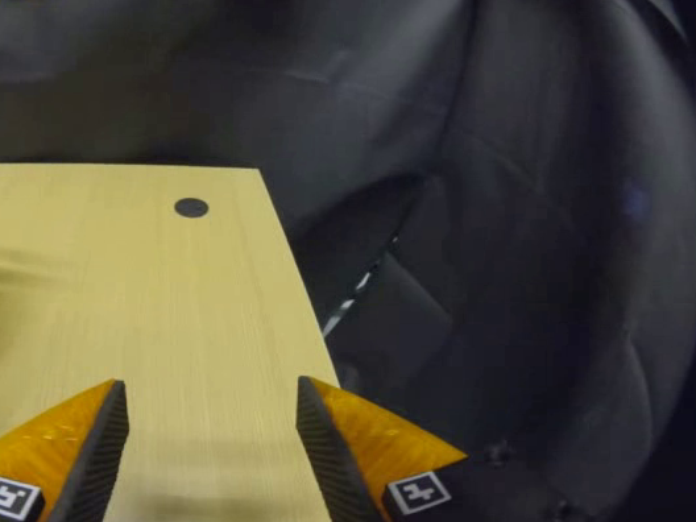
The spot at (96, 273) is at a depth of 0.43 metres.
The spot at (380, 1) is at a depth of 0.59 metres.
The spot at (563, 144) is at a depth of 0.62 metres.
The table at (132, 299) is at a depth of 0.41 metres.
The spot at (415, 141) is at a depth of 0.81 metres.
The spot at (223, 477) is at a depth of 0.30 metres.
